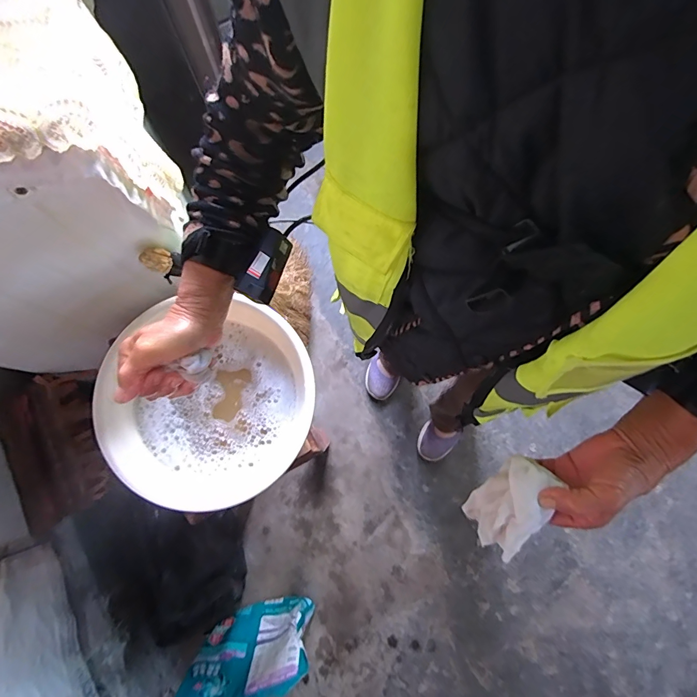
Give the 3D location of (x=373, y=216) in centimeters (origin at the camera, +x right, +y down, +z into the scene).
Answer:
(1.6, -8.5, 25.8)

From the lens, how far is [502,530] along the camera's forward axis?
1.227ft

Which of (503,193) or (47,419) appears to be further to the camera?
(47,419)

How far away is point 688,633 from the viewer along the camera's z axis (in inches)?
45.37

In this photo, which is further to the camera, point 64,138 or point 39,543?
point 39,543

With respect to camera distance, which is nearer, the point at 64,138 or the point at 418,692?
the point at 64,138

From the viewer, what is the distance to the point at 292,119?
0.309 meters

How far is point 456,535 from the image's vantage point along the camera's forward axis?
3.831 ft

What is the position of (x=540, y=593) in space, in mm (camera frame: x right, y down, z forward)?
(547, 698, 1143)

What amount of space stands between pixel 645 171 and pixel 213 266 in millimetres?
328

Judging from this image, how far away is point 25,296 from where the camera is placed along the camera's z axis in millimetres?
622

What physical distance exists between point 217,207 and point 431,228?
205 mm

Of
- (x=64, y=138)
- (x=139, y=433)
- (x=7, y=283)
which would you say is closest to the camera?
(x=64, y=138)

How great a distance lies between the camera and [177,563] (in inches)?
35.03

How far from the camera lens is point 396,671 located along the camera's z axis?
1.093 m

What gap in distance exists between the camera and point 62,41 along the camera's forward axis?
476 mm

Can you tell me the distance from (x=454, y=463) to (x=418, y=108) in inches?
45.26

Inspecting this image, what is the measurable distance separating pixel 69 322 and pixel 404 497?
0.948 metres

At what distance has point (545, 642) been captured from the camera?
111.2 centimetres

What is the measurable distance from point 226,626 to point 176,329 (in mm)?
980

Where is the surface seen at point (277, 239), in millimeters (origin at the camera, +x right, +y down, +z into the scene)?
(-69, -106, 388)

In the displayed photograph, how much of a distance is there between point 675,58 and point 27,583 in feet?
3.549

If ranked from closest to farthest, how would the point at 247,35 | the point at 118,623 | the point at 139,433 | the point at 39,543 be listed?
the point at 247,35 < the point at 139,433 < the point at 39,543 < the point at 118,623
